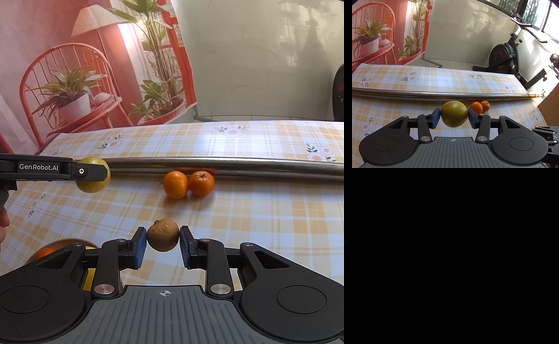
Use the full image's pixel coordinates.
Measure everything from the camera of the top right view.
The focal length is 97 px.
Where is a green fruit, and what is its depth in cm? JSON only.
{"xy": [454, 113], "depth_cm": 12.9}
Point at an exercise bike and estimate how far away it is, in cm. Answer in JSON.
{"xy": [504, 56], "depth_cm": 105.4}
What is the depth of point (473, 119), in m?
0.107
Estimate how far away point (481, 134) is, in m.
0.065
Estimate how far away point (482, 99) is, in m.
0.305
